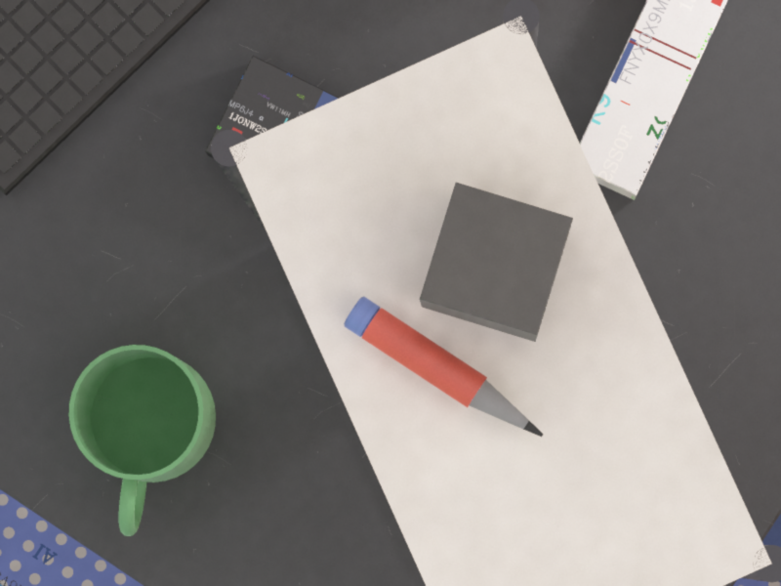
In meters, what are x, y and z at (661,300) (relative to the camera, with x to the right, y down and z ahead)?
(0.181, 0.005, 2.367)

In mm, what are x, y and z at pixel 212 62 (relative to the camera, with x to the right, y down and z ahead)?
(-120, -156, 2387)

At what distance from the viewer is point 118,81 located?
237.4cm

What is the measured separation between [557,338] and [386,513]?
628mm

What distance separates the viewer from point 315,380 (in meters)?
2.370

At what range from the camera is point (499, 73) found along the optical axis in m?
1.763

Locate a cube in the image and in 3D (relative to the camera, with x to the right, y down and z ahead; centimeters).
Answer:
(495, 262), at (5.0, -1.5, 169.7)

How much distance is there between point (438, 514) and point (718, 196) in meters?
0.675

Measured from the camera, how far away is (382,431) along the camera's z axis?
1.752 meters

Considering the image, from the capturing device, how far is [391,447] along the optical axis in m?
1.751

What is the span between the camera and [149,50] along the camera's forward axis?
237.4 centimetres

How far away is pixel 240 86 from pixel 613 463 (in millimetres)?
678

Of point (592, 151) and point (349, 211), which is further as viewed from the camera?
point (592, 151)

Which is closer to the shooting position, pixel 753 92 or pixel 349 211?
pixel 349 211

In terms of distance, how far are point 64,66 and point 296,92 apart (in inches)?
6.22

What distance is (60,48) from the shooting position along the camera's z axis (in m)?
2.373

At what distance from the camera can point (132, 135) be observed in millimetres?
2385
